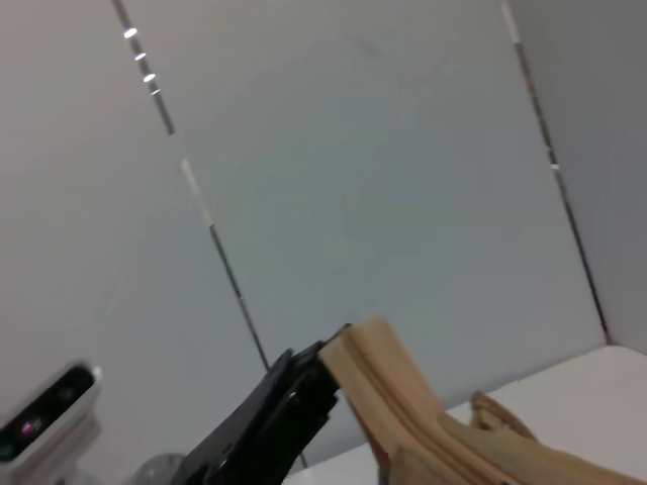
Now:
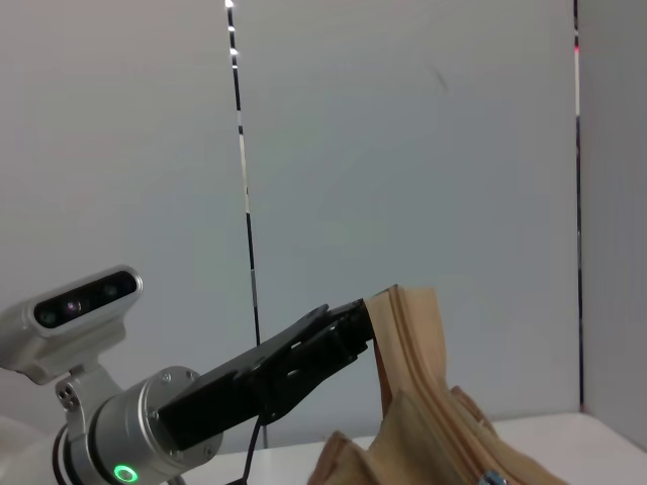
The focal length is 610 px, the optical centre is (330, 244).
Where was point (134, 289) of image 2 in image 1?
[93, 382]
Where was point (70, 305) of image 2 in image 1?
[26, 426]
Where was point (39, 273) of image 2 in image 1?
[28, 362]
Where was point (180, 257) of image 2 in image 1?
[163, 306]
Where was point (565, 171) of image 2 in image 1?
[524, 109]
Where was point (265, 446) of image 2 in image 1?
[304, 465]
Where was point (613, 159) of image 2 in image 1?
[567, 85]
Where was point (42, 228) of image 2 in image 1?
[17, 318]
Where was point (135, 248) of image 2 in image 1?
[116, 310]
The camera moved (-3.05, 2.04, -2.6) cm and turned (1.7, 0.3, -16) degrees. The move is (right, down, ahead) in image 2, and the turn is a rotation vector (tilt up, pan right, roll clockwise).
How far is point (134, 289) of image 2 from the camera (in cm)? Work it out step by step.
In image 1: (93, 382)
Lens distortion: small
Without the rotation = (93, 382) rotated by (-1.7, -0.3, 16) degrees = (56, 329)
Shift in x = 56 - 134 = -78 px
Pixels from centre = 56 - 330 = -274 px
Depth = (focal length · move right - pixels from centre · move ahead) / shift = (610 · (-3.05) - (-274) · (-2.6)) / (-78) = (-1860.5 - 712.4) / (-78) = -2572.9 / (-78) = 33.0 cm
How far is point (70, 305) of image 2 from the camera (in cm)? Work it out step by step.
In image 1: (26, 426)
Lens distortion: small
Without the rotation = (26, 426) rotated by (-1.7, -0.3, 16) degrees = (-22, 354)
Shift in x = -22 - 70 = -92 px
Pixels from centre = -22 - 330 = -352 px
Depth = (focal length · move right - pixels from centre · move ahead) / shift = (610 · (-3.05) - (-352) · (-2.6)) / (-92) = (-1860.5 - 915.2) / (-92) = -2775.7 / (-92) = 30.2 cm
